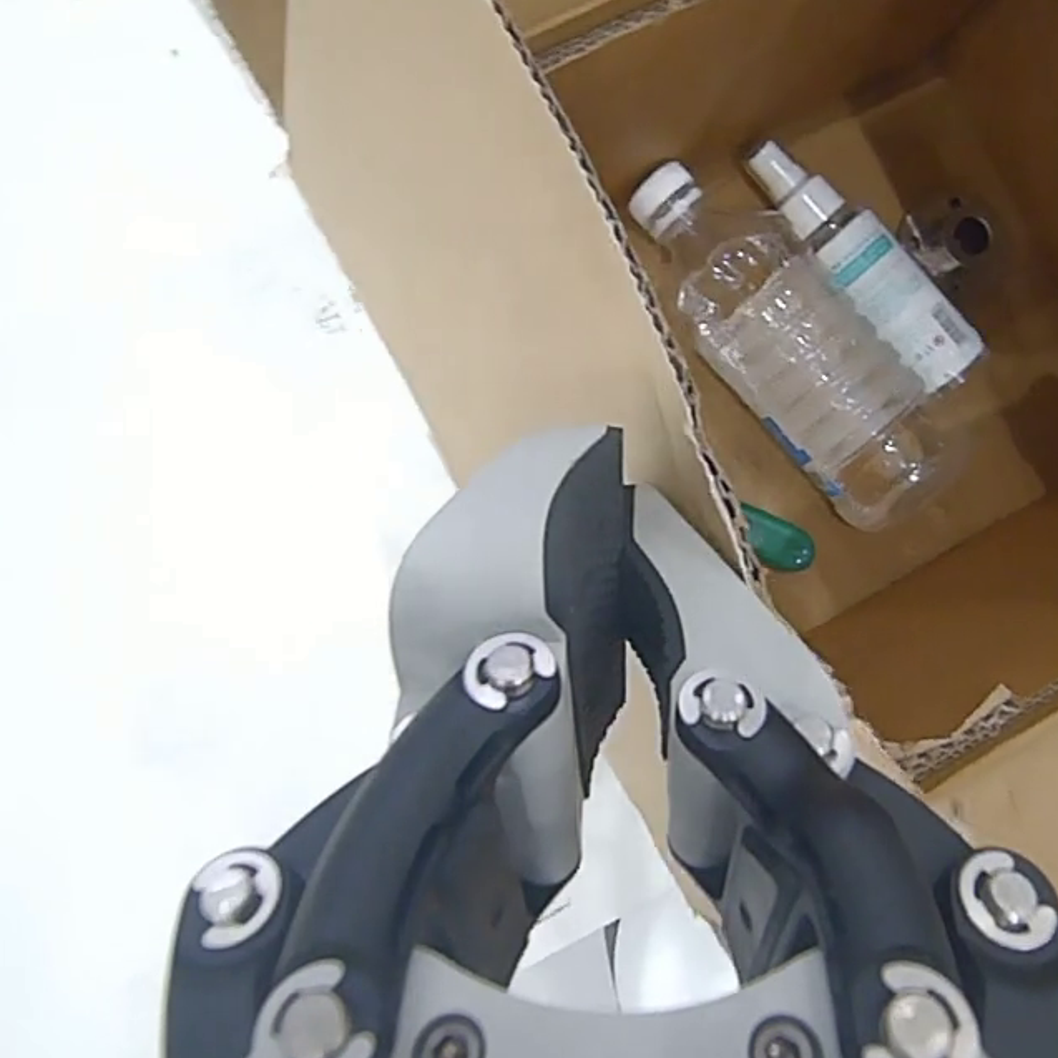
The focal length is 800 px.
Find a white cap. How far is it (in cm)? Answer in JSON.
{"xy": [806, 198], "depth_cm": 35.2}
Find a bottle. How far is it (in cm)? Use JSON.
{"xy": [761, 314], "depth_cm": 33.5}
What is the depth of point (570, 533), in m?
0.110
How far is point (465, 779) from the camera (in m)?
0.082
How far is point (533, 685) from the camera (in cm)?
9.0
